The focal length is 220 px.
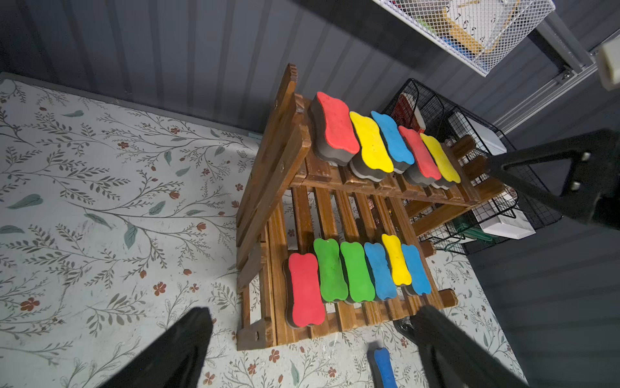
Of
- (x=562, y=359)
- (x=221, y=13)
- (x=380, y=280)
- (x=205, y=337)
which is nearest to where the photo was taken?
(x=205, y=337)

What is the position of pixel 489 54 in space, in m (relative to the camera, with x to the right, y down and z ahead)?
(0.301, -0.220, 0.363)

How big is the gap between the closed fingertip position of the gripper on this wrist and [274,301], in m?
0.150

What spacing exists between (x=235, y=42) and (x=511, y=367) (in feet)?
3.094

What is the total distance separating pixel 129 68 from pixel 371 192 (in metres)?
0.509

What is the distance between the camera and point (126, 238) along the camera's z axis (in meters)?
0.329

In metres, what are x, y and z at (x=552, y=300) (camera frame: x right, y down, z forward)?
(0.628, 0.255, 0.560)

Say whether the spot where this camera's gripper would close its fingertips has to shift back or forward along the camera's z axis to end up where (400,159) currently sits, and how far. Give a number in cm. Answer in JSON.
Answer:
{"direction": "forward", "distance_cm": 12.1}

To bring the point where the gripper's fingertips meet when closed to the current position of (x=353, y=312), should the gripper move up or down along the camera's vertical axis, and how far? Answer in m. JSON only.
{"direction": "down", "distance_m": 0.084}

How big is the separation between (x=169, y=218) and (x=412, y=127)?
20.43 inches

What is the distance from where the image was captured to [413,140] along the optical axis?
0.816ft

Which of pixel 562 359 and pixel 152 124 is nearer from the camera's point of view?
pixel 152 124

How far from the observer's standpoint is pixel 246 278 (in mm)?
299

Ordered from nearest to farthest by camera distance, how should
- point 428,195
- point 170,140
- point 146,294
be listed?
1. point 428,195
2. point 146,294
3. point 170,140

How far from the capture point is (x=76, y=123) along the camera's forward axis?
0.378 m

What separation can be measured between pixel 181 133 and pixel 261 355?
42.0 cm

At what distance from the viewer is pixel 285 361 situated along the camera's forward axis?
0.338 meters

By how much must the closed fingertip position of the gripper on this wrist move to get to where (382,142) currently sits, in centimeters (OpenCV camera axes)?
(7.2, -9.9, 12.0)

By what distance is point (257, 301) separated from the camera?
362 millimetres

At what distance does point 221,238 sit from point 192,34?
0.346 meters

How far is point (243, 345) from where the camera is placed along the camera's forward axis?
0.281 metres

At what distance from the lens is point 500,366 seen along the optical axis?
0.063 m

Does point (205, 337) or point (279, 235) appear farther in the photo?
point (279, 235)

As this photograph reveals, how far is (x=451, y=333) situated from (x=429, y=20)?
382 mm

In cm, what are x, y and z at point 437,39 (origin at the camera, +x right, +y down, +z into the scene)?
(19.4, -22.1, 33.1)

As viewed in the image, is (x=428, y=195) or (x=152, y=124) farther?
(x=152, y=124)

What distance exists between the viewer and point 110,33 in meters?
0.371
